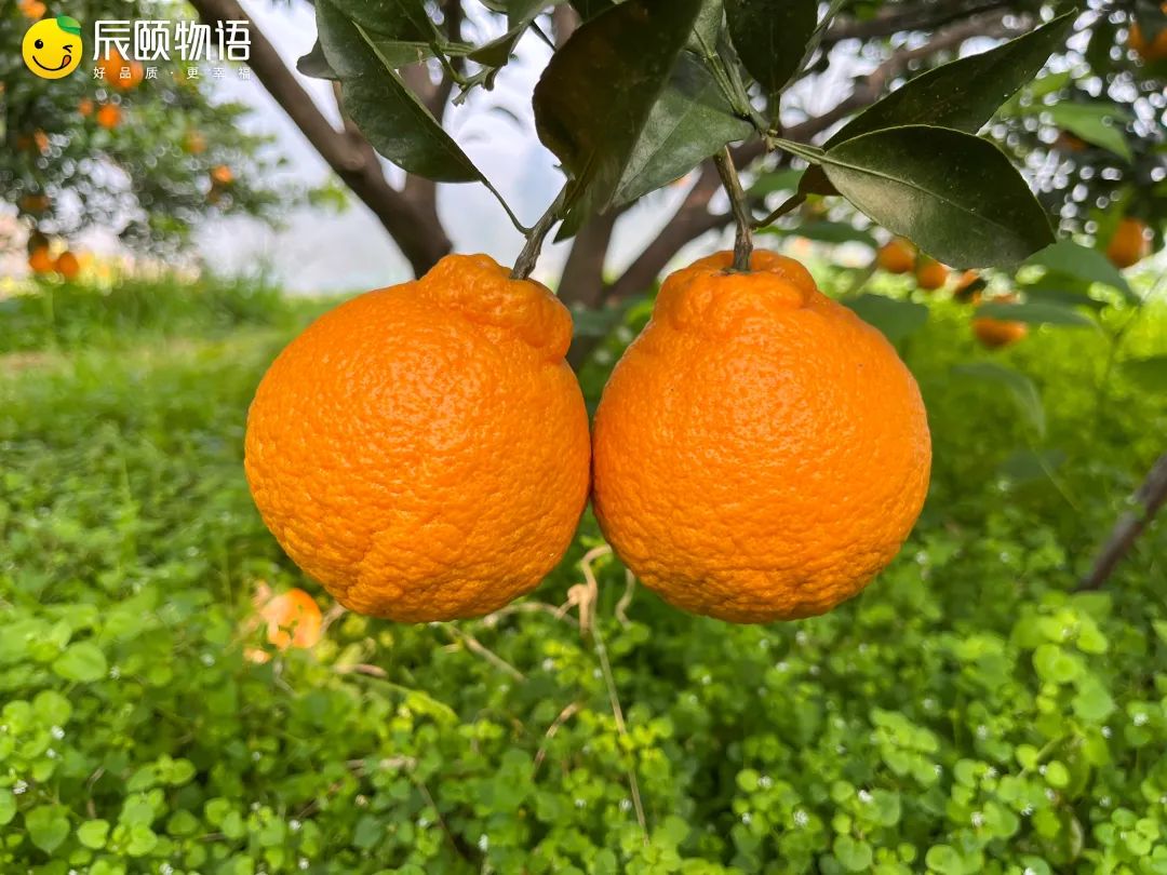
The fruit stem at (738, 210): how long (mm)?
31 millimeters
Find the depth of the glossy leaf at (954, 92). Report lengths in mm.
252 millimeters
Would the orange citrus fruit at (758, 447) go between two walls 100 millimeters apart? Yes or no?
Yes
